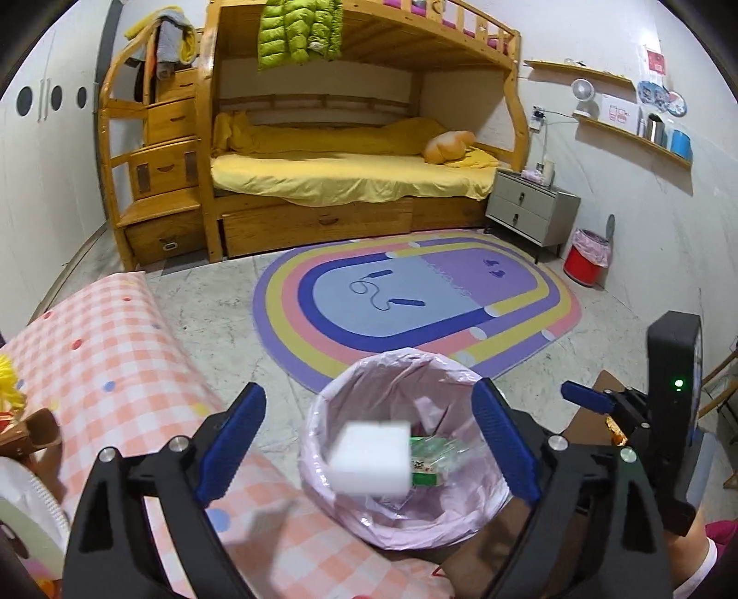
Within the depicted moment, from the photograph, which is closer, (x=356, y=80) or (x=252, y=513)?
(x=252, y=513)

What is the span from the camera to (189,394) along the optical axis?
17.6cm

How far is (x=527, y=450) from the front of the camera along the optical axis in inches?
2.60

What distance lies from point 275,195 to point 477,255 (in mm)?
1011

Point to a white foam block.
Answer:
[374, 459]

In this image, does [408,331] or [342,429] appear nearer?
[342,429]

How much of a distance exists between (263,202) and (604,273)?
6.244 feet

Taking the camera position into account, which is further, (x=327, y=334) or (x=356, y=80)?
(x=356, y=80)

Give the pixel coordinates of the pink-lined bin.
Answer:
[461, 512]

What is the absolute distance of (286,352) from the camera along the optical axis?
0.761 m

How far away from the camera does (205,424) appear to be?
0.078m

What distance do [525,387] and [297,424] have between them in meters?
0.633

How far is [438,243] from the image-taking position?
1.428 meters

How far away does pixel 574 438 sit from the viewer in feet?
0.898

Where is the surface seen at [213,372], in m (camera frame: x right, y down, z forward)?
(-0.413, 0.165, 0.670)

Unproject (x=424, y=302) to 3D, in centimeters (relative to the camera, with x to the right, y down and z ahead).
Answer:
(19.9, -3.0, 100.1)

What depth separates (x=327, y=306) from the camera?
933 mm

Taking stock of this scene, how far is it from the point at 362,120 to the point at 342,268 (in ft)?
6.580

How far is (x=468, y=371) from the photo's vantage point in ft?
1.268
